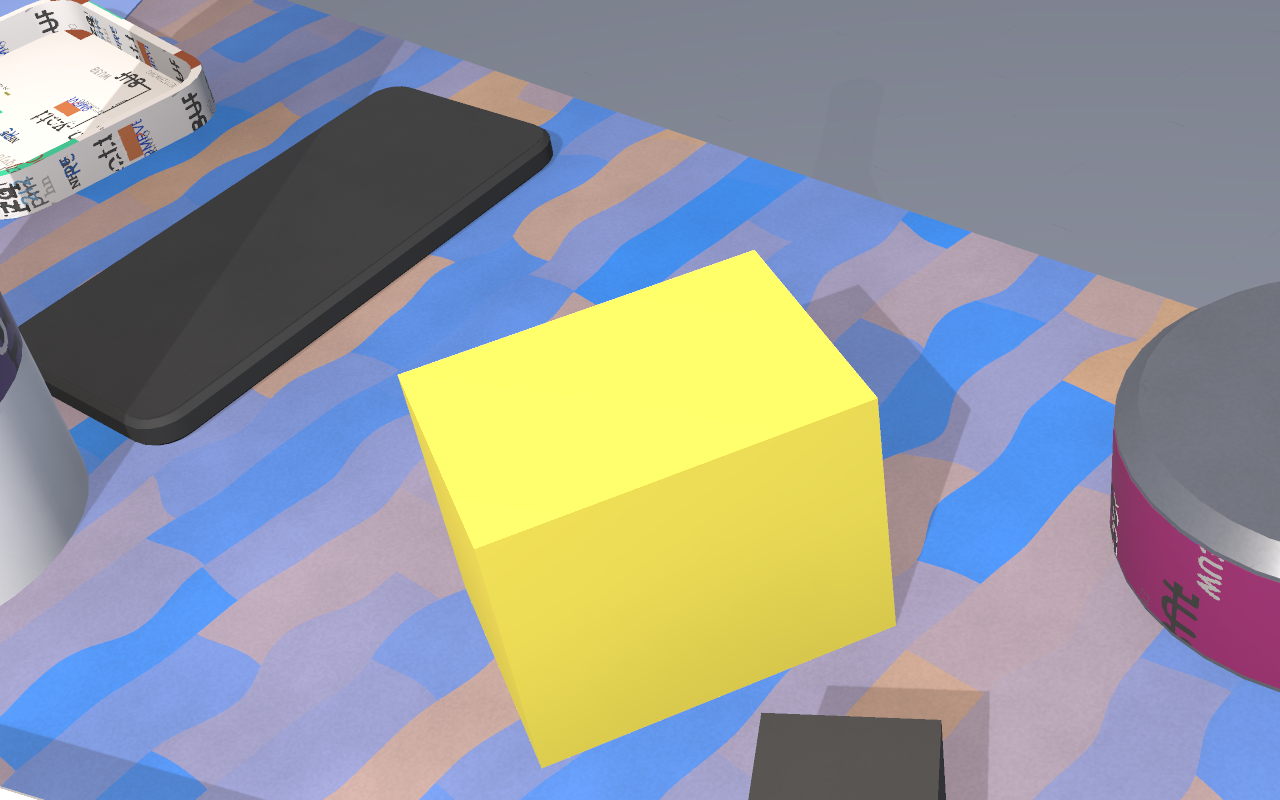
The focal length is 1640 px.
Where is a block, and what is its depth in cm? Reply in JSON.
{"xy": [658, 500], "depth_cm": 27.1}
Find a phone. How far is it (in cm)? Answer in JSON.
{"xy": [276, 261], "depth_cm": 42.9}
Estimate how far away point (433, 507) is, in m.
0.36
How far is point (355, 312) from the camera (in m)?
0.42
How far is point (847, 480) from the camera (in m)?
0.28
